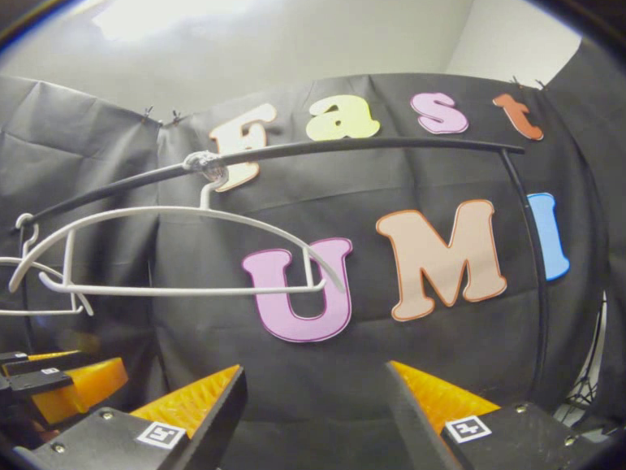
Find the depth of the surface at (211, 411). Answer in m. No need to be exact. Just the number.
0.08

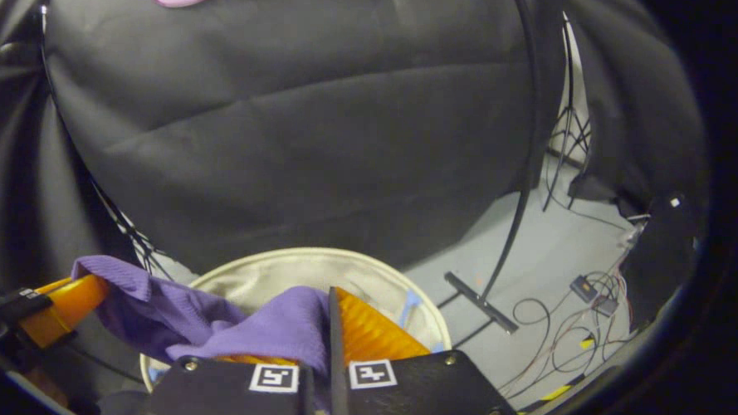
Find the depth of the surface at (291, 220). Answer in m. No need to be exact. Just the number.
0.70

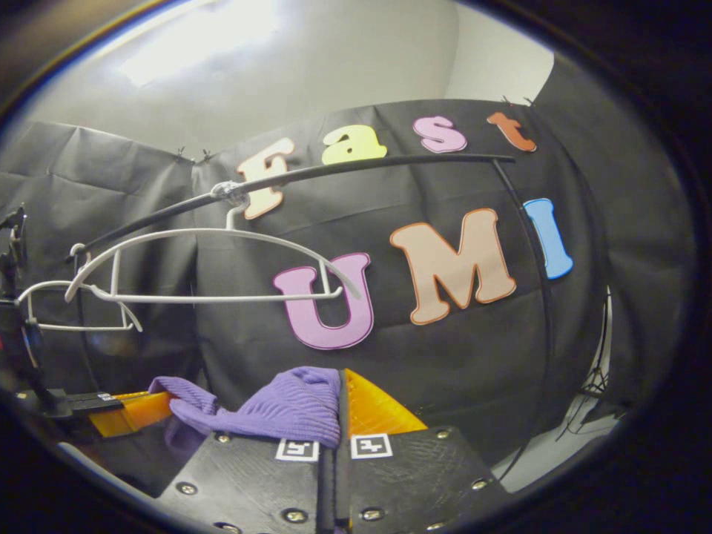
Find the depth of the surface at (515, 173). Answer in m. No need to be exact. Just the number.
0.66

